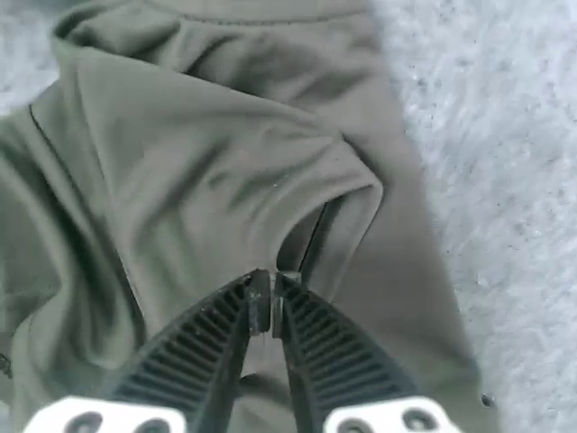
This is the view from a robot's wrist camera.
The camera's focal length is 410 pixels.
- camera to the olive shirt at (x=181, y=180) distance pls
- Approximately 14.5 centimeters
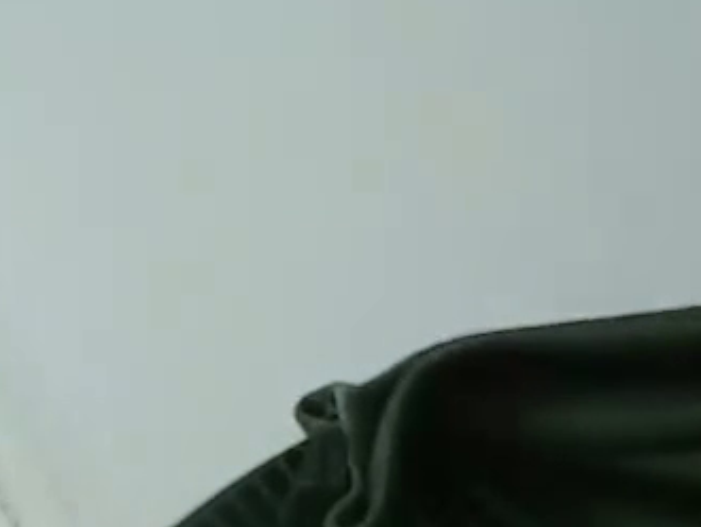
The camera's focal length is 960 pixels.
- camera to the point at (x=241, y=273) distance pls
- Approximately 64.1 centimeters
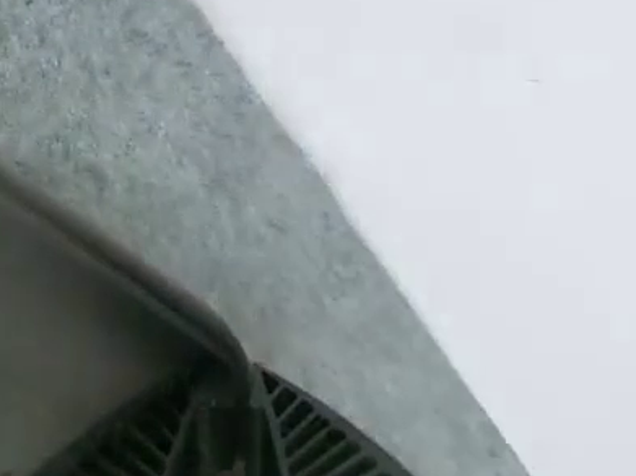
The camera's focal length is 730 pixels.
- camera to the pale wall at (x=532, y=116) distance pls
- Approximately 31.0 centimeters
